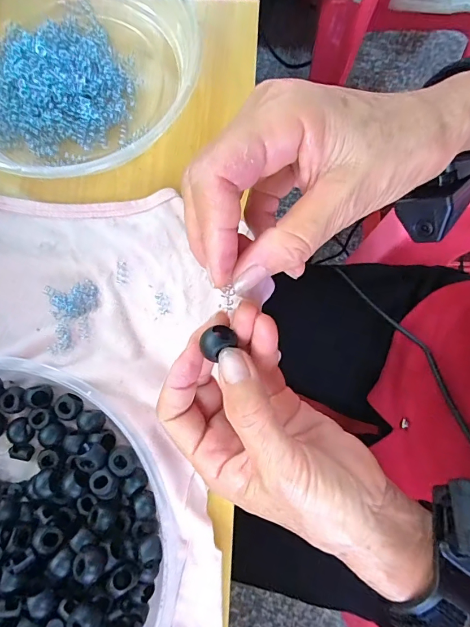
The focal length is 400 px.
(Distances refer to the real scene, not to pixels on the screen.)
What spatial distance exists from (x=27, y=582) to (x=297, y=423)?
7.14 inches

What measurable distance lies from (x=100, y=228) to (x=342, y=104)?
0.20 m

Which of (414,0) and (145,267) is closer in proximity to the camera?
(145,267)

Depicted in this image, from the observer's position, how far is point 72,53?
302mm

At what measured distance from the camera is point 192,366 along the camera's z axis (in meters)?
0.19

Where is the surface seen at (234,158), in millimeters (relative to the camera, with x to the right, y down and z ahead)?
(0, -59, 148)

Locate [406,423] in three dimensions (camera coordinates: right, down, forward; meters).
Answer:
(0.153, 0.097, 0.357)

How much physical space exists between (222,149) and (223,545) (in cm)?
23.9

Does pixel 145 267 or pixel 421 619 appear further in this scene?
pixel 145 267

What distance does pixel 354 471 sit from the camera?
20.2 centimetres

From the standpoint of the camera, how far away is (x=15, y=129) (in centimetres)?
30.5

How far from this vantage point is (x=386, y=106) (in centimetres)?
16.0

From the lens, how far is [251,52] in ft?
1.07

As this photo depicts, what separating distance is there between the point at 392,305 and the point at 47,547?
1.225 feet

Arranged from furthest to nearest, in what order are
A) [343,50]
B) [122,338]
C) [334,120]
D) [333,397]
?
[343,50], [333,397], [122,338], [334,120]

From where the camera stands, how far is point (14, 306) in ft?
0.94

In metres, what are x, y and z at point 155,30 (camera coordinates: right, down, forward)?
(-0.067, -0.237, 0.327)

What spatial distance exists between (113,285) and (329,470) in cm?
19.2

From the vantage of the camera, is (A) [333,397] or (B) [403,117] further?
(A) [333,397]

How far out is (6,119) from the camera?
30.5 cm

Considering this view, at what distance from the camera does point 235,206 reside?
0.16 meters

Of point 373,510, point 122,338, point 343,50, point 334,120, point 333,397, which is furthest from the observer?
point 343,50

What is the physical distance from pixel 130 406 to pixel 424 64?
1065 mm
